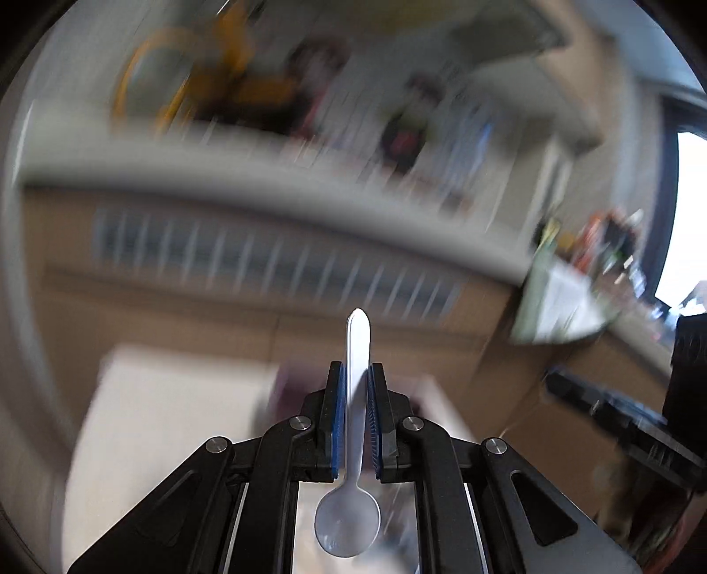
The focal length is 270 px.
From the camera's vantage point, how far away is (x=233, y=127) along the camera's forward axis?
0.41m

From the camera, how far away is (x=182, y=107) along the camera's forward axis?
1.230ft

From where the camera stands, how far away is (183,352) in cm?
36.2

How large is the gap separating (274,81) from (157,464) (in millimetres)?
598

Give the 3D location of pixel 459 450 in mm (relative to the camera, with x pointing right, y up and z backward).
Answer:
(32, -46, -69)

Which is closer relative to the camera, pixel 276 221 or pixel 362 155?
pixel 276 221

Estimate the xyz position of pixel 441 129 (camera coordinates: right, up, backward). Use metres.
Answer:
(0.328, 0.643, -0.848)

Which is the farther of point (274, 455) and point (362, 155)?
point (362, 155)

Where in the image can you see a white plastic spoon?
(354, 424)

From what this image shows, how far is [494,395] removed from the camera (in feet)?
2.29

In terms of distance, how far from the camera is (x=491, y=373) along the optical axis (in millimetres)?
628

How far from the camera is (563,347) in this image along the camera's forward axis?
2.265 ft

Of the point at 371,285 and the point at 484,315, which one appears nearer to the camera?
the point at 371,285

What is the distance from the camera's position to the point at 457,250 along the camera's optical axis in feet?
1.29

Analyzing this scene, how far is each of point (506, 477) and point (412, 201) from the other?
33.9 centimetres

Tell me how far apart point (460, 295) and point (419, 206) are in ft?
0.66

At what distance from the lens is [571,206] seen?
86.8cm

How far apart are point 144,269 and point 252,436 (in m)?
0.27
